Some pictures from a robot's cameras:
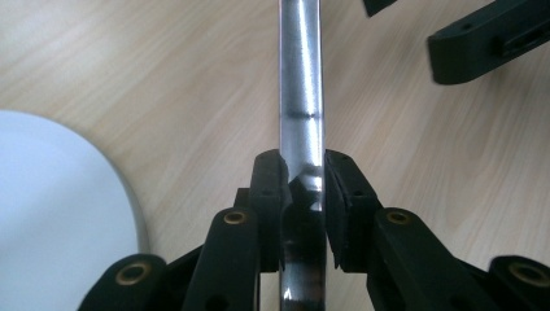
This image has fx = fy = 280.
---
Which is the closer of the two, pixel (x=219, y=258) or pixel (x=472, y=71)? Pixel (x=219, y=258) is in front.
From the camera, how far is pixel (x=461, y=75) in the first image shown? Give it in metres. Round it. It's 0.11 m away.
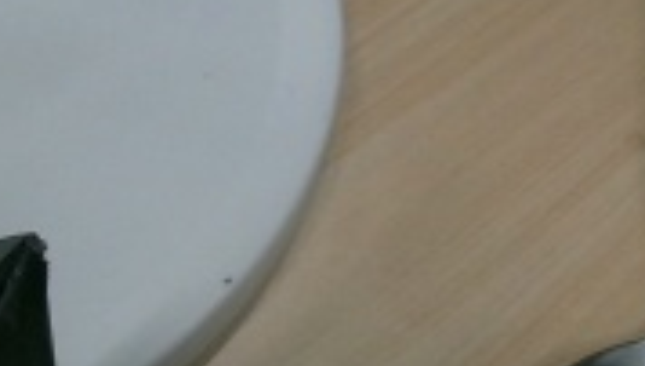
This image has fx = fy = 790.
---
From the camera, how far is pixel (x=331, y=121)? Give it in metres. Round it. 0.16 m.
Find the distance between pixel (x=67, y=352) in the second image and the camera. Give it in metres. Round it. About 0.12 m from the camera.
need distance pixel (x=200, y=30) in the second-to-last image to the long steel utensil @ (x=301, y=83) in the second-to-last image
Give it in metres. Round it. 0.16 m or so.
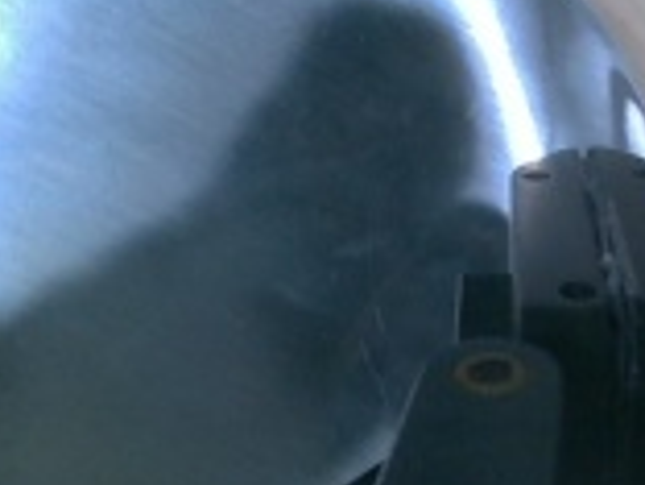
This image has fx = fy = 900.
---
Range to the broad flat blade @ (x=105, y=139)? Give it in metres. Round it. Roughly 0.12 m from the viewpoint.
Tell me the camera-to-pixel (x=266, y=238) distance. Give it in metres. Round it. Roughly 0.11 m from the viewpoint.
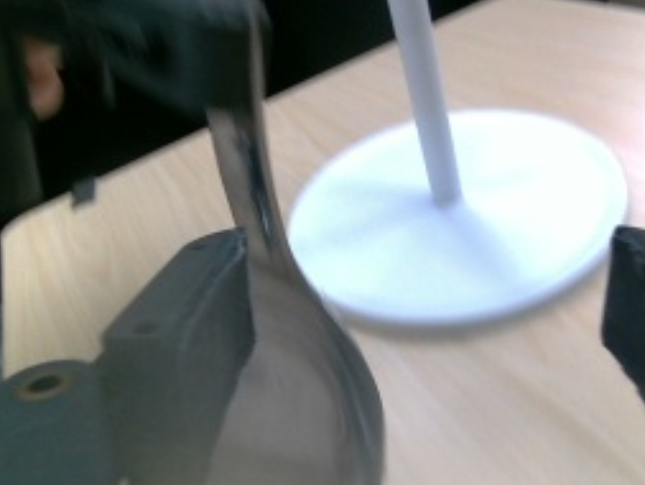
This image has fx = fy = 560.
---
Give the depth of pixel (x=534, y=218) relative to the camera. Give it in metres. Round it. 0.30 m from the camera.
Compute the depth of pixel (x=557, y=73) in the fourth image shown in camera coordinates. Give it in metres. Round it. 0.45 m from the camera.
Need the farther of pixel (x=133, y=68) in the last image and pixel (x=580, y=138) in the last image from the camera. Pixel (x=580, y=138) in the last image is the farther one.
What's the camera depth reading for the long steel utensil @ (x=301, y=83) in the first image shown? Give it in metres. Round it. 0.09 m or so.
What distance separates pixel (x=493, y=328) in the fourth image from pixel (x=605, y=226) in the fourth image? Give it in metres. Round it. Approximately 0.08 m.
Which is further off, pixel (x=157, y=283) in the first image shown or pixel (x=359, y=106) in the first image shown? That's pixel (x=359, y=106) in the first image shown.
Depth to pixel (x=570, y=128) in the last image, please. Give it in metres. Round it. Somewhere near 0.36 m.
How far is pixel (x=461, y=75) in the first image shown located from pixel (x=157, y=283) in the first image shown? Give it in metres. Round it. My estimate is 0.12 m.
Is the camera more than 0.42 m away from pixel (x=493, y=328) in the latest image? no
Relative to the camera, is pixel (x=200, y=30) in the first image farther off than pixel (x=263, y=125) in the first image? yes
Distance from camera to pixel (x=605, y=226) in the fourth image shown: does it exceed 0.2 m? yes
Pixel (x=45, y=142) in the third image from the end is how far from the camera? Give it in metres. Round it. Its depth is about 0.14 m.
